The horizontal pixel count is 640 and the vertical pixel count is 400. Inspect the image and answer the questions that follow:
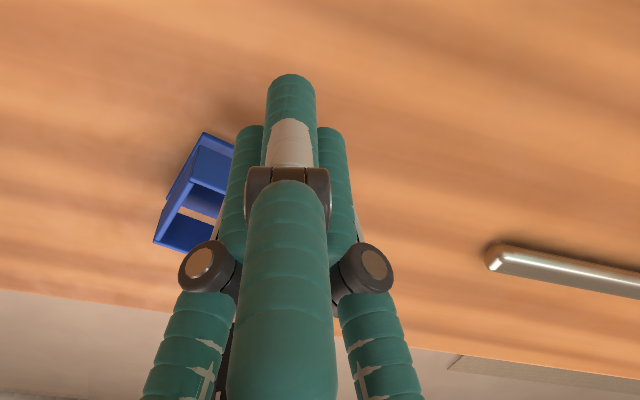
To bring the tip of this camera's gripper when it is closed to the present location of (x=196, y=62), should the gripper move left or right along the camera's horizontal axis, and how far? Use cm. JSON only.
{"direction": "left", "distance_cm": 4.1}

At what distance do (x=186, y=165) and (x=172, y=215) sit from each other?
0.03m

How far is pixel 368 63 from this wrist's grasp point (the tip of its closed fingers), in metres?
0.07

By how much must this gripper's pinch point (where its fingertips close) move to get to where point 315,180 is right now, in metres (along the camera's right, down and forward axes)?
(0.008, 0.011, -0.045)

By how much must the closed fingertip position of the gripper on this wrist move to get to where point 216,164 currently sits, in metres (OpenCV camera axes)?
(-0.037, -0.001, 0.066)

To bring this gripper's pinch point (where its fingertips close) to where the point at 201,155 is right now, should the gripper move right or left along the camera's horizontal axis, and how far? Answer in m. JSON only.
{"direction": "left", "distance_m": 0.043}

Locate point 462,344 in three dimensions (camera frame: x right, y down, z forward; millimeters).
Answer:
(113, 114, 358)

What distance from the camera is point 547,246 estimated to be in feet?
0.89

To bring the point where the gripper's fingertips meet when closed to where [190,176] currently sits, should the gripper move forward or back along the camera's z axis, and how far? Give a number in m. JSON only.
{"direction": "forward", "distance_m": 0.054}

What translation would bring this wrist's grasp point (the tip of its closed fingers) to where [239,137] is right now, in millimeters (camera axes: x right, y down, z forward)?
(-16, -4, 4)

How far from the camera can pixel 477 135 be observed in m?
0.21

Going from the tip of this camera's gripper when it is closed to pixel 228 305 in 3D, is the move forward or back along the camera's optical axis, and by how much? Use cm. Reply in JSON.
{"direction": "back", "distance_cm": 2.8}

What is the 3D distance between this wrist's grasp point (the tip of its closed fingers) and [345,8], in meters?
0.07

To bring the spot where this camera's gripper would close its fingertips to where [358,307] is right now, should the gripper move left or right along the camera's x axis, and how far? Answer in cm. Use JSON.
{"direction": "right", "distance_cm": 1.7}

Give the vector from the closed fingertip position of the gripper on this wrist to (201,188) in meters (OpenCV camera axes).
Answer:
(-0.051, 0.009, 0.097)

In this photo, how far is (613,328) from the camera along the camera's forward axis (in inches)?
13.58

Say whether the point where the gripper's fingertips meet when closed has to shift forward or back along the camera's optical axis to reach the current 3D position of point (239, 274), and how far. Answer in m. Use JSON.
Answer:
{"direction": "back", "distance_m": 0.025}

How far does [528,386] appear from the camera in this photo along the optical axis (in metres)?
2.31

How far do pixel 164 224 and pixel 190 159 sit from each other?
3.3 centimetres

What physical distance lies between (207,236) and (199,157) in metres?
0.05
